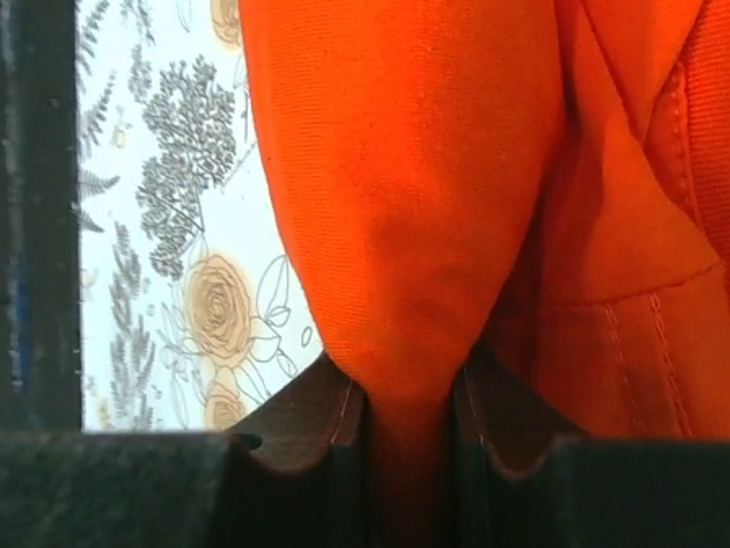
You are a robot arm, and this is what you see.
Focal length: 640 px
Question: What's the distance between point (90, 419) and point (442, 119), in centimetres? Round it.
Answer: About 28 centimetres.

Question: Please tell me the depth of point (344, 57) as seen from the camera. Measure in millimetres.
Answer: About 97 millimetres.

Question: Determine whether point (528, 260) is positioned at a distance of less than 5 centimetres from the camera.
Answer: No.

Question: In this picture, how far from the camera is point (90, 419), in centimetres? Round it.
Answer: About 32 centimetres.

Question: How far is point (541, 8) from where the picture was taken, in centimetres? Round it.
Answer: About 10 centimetres.

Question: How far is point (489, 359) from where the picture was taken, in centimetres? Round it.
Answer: About 11 centimetres.

